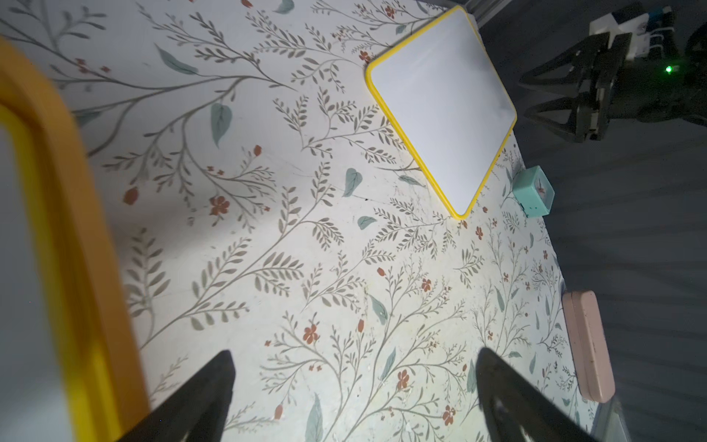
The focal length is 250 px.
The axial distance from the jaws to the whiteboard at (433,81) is 321 mm.
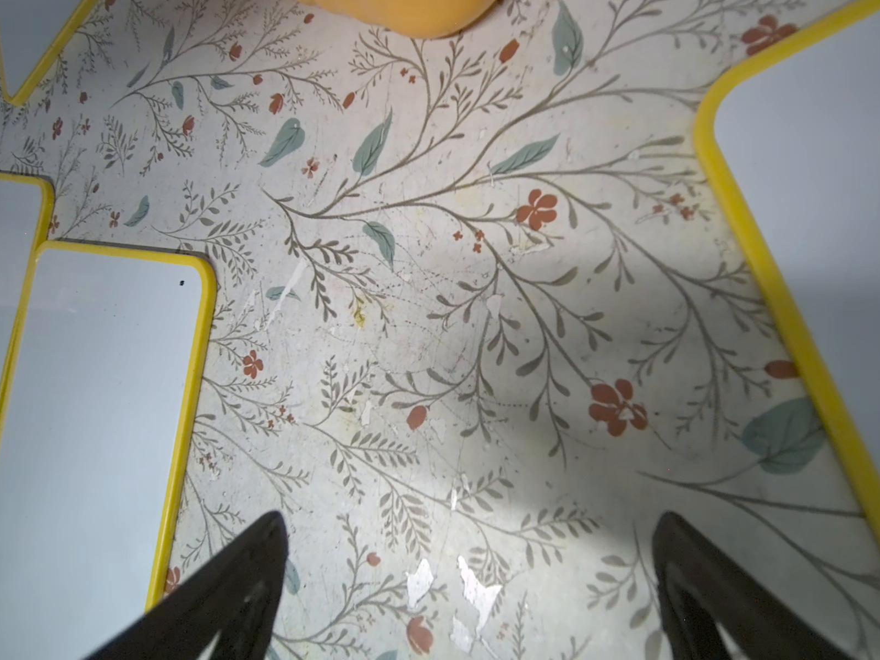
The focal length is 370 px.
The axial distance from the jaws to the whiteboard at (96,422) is 125 mm.
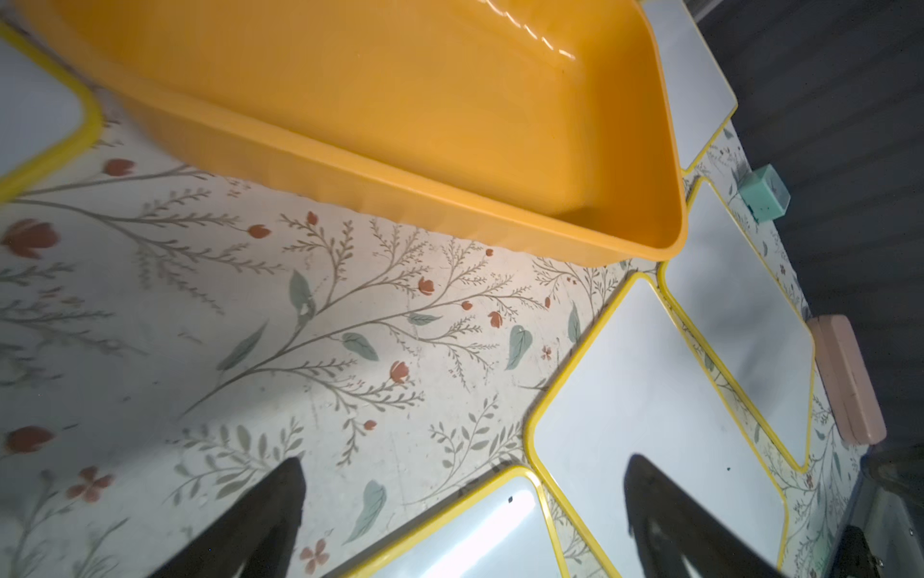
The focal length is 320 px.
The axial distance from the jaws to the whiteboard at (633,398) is 146 mm.
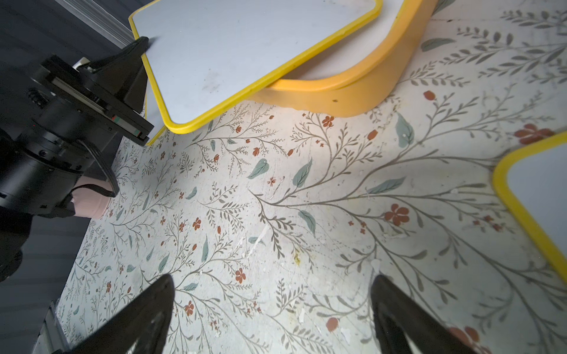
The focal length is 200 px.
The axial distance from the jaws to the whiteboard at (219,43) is 164 mm.
